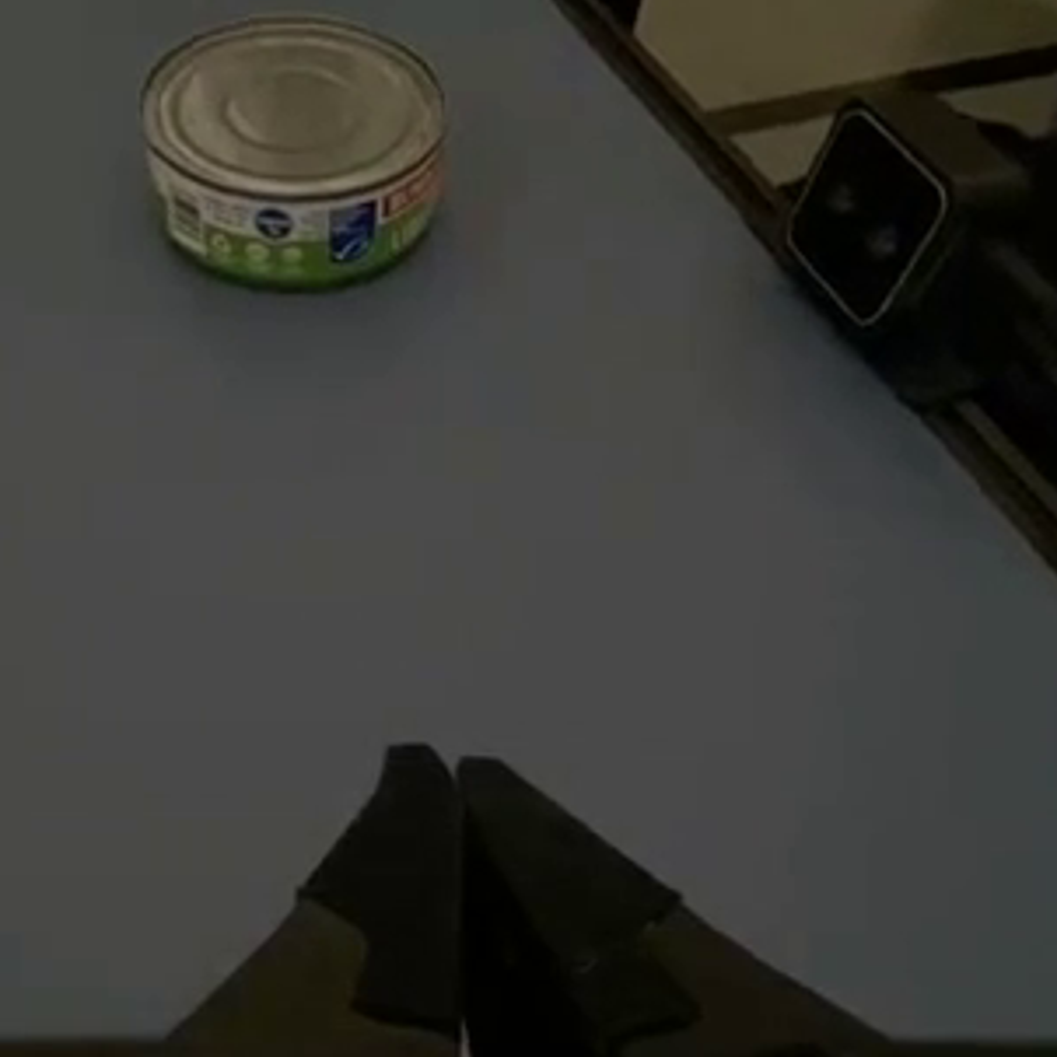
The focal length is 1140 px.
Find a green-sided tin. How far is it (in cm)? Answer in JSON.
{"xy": [295, 106], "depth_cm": 31.1}
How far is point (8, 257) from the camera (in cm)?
32.2
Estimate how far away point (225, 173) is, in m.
0.293
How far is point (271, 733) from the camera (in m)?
0.243
